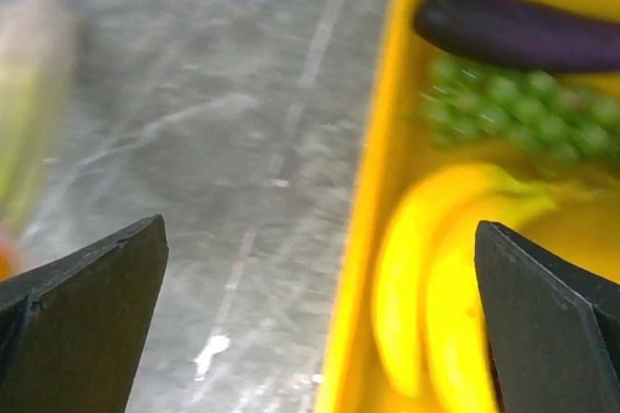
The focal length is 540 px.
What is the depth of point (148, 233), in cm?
13.5
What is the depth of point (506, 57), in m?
0.341
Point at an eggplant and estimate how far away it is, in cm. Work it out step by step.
Position in the image: (501, 30)
Opposite edges: (561, 73), (573, 13)
Apparent span = sqrt((573 - 561)**2 + (73 - 13)**2) = 61 px
True span ~ 3.8 cm
Depth = focal length * true span / apparent span = 540 * 3.8 / 61 = 33.6 cm
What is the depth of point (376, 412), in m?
0.357
